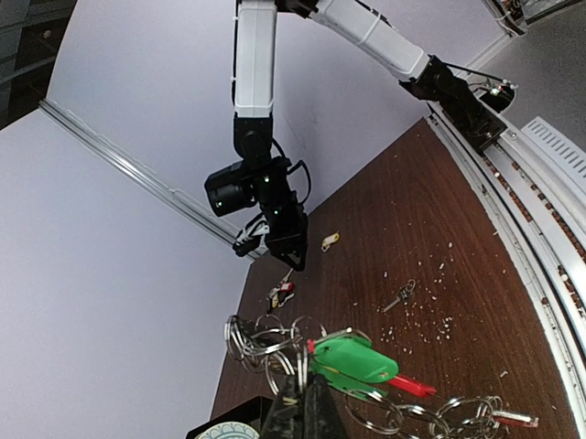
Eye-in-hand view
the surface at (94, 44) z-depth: 61.7 centimeters
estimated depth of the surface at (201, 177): 89.2 centimeters
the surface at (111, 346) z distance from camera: 57.9 centimeters
